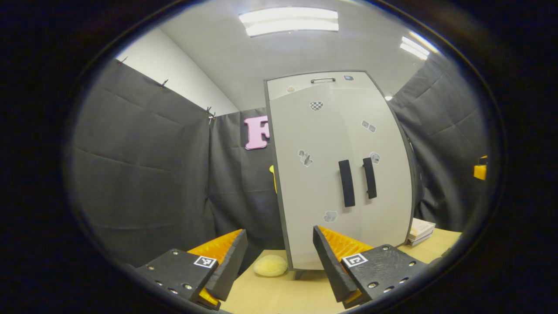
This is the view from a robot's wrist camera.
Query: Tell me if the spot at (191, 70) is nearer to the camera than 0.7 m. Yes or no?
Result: no
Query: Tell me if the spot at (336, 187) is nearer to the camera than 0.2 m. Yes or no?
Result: no
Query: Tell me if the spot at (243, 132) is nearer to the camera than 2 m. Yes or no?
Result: yes
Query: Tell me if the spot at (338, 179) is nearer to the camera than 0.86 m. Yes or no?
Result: yes
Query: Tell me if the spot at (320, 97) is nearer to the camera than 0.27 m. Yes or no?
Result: no
